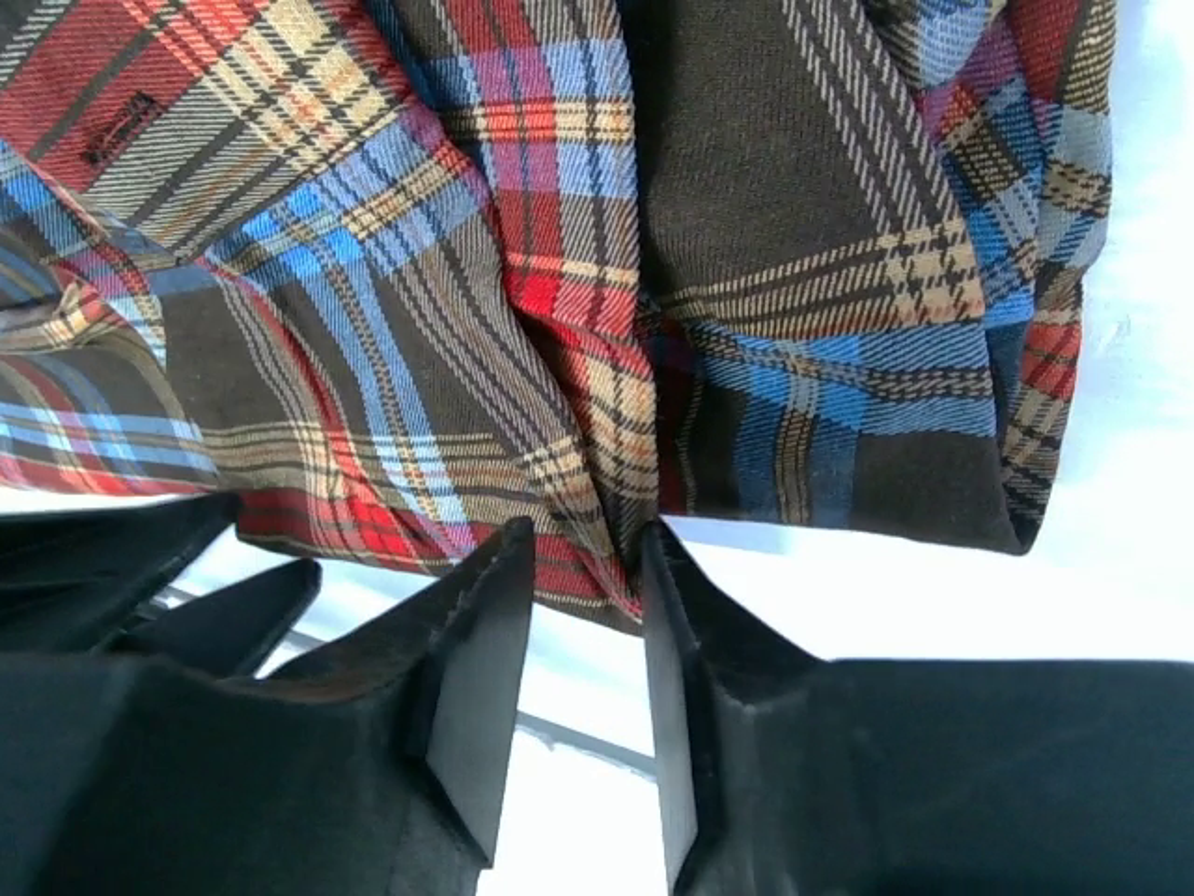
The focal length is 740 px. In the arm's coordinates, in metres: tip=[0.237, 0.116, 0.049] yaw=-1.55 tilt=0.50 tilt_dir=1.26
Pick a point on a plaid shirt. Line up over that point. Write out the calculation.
Plaid shirt: pixel (321, 238)
Spot straight below the gripper: (586, 535)
Offset right in the image ≈ -0.058 m
Offset up in the image ≈ 0.051 m
Image right, in the arm's axes = (cos(yaw), sin(yaw)) = (cos(-1.55), sin(-1.55)) = (0.021, -1.000)
Image up, in the arm's axes = (-sin(yaw), cos(yaw)) = (1.000, 0.021)
Move = offset right × image right + offset up × image up = -0.058 × (0.021, -1.000) + 0.051 × (1.000, 0.021) = (0.050, 0.059) m
Goal = tip + move = (0.237, 0.116) + (0.050, 0.059) = (0.287, 0.175) m
Length of the move = √(0.050² + 0.059²) = 0.077 m
Lined up to begin with (within 0.02 m)? 0.077 ≥ 0.02, so no
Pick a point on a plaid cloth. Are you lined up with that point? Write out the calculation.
Plaid cloth: pixel (263, 269)
Spot straight below the gripper: (586, 535)
Offset right in the image ≈ -0.075 m
Offset up in the image ≈ 0.042 m
Image right, in the arm's axes = (cos(yaw), sin(yaw)) = (cos(-1.55), sin(-1.55)) = (0.021, -1.000)
Image up, in the arm's axes = (-sin(yaw), cos(yaw)) = (1.000, 0.021)
Move = offset right × image right + offset up × image up = -0.075 × (0.021, -1.000) + 0.042 × (1.000, 0.021) = (0.040, 0.076) m
Goal = tip + move = (0.237, 0.116) + (0.040, 0.076) = (0.277, 0.192) m
Length of the move = √(0.040² + 0.076²) = 0.086 m
Lined up (within 0.02 m)? 0.086 ≥ 0.02, so no
